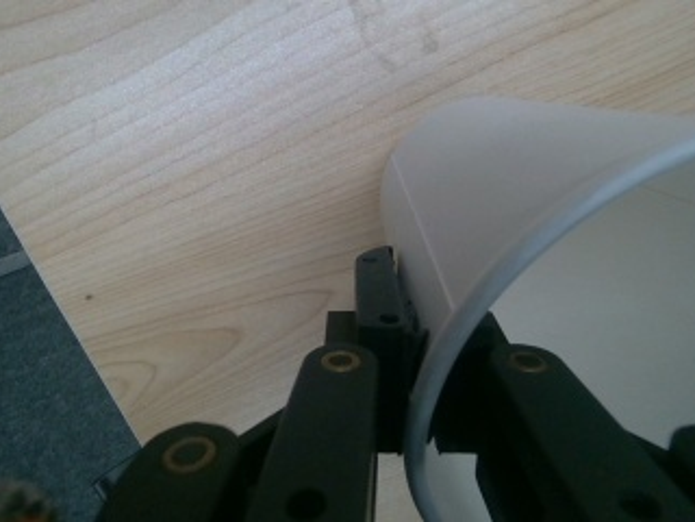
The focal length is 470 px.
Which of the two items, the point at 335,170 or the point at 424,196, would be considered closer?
the point at 424,196

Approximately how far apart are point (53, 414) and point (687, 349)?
3.736 feet

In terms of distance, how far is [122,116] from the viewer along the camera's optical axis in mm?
167

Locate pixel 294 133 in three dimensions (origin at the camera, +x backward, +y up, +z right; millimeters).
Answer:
(-171, 46, -19)

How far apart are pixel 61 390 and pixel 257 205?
3.287 feet

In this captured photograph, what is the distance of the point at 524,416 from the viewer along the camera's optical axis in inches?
2.39

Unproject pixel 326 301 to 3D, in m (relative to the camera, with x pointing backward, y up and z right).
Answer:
(-0.186, -0.016, -0.008)

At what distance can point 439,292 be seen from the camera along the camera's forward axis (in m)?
0.077

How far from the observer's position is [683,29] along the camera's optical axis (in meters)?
0.166

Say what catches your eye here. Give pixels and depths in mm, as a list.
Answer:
- cup (600,305): 158 mm

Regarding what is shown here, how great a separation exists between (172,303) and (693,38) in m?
0.217

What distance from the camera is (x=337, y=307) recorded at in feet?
0.613

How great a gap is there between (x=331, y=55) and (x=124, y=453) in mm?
1081

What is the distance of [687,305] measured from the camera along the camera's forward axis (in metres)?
0.133

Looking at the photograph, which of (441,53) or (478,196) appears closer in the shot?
(478,196)

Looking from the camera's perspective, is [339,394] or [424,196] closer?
[339,394]

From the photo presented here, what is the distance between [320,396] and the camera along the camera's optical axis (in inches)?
2.61

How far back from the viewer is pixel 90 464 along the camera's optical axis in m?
1.012
